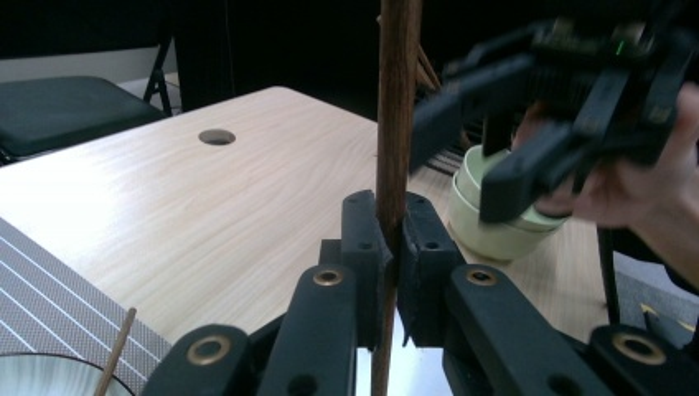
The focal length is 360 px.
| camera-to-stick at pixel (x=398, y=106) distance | 6.3 cm |
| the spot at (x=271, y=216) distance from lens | 38.4 cm |
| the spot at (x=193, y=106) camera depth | 155.8 cm |
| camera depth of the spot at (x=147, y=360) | 23.8 cm |
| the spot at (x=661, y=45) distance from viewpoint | 14.4 cm |
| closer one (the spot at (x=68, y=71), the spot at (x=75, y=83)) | The spot at (x=75, y=83) |
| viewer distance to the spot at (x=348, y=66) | 122.2 cm |
